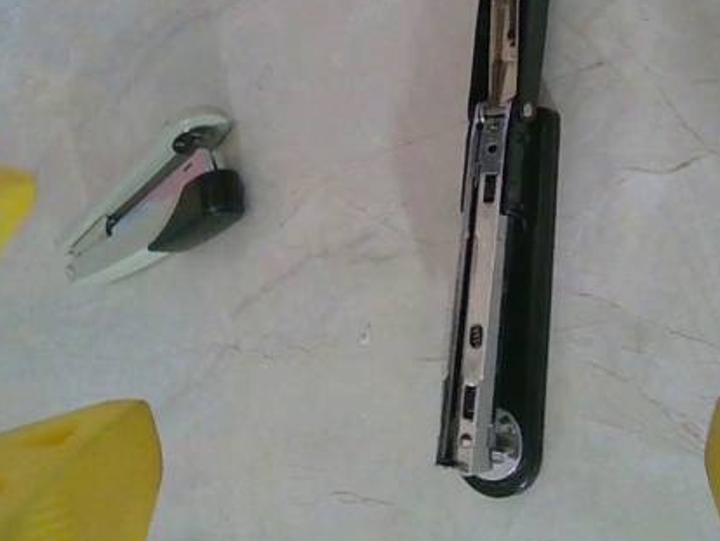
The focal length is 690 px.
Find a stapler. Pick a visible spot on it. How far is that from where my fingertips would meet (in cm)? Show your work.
Where the fingertips would meet: pixel (428, 434), depth ≈ 9.3 cm
Stapler: pixel (493, 392), depth ≈ 24.9 cm
Ahead = object depth − fingertip depth = 24.9 − 9.3 = 15.6 cm
Right of the fingertips ≈ 2.6 cm
Down from the fingertips ≈ 4.4 cm
Total distance = √(ahead² + right² + down²) = √(15.6² + 2.6² + 4.4²) = 16.4 cm
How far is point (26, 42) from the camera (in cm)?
58.5
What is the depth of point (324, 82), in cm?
36.3
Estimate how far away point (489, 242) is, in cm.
25.9
